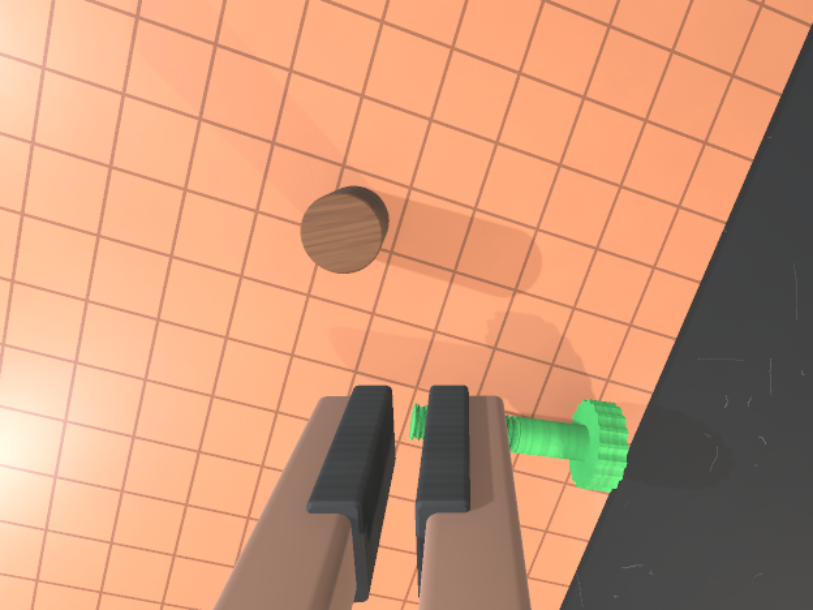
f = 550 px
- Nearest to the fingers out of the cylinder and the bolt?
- the cylinder
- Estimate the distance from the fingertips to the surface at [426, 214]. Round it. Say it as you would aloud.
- fourteen centimetres
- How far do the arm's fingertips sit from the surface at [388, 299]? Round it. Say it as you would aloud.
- fourteen centimetres
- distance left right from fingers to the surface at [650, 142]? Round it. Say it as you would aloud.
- nine centimetres right
